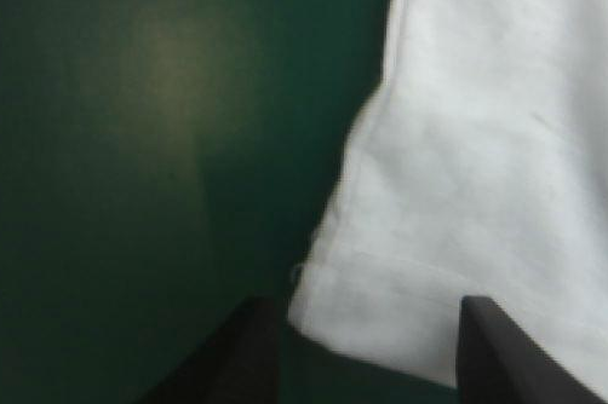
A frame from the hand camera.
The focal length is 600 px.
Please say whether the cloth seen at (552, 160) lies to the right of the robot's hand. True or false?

true

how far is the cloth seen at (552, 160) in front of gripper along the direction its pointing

The cloth seen at (552, 160) is 15 millimetres ahead.

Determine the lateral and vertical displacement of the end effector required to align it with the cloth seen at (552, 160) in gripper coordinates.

Move the gripper 37 millimetres right and 33 millimetres up.

